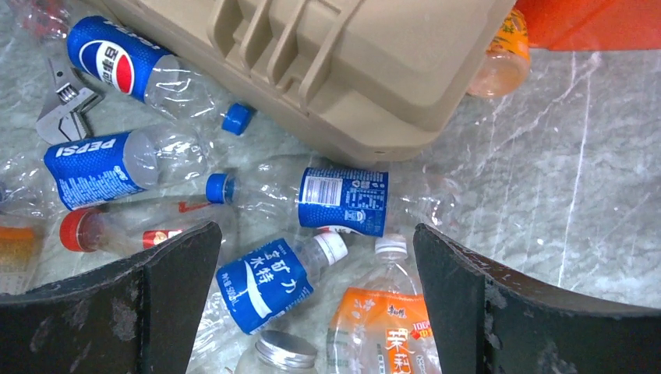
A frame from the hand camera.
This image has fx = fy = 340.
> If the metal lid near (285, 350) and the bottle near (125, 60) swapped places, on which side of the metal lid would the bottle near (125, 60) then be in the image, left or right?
Right
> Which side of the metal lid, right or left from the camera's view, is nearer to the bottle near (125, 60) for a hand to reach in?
Left
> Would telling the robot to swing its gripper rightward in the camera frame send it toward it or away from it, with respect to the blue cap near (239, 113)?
Away from it
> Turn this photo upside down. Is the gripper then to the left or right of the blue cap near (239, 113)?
Left
